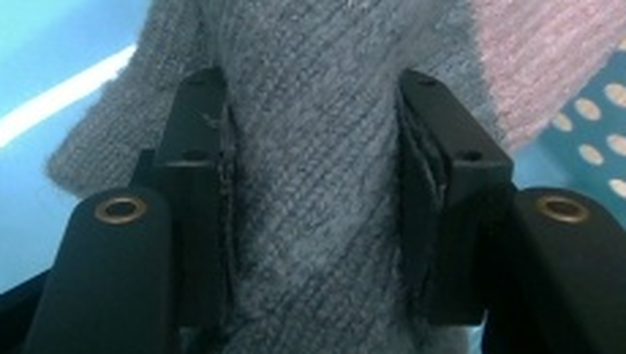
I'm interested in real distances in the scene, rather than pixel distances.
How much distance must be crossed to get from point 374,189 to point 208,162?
0.028 meters

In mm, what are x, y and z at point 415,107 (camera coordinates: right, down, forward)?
(16, -11, 92)

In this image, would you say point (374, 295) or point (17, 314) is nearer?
point (17, 314)

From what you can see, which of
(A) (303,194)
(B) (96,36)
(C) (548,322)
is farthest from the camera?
(B) (96,36)

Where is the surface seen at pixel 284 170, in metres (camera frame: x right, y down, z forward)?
(-0.005, -0.001, 0.091)

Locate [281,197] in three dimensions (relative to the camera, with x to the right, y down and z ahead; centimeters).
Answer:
(-0.5, 0.3, 9.1)

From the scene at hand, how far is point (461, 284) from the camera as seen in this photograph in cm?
8.4

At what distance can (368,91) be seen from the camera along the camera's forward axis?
3.67 inches

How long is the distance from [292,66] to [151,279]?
1.67 inches

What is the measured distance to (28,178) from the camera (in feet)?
0.675

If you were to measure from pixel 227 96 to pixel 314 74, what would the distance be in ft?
0.050

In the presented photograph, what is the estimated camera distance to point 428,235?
0.275 ft

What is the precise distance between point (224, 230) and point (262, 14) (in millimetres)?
35

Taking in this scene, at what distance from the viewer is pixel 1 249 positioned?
202 mm

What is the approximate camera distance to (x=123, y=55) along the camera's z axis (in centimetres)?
21.6

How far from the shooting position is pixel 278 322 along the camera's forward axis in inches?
3.61

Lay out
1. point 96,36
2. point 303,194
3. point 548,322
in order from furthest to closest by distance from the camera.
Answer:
point 96,36 → point 303,194 → point 548,322

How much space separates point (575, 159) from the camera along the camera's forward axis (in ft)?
0.735

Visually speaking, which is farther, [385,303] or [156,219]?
[385,303]

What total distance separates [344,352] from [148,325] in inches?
1.70

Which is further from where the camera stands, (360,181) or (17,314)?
(360,181)

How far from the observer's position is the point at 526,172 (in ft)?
0.761
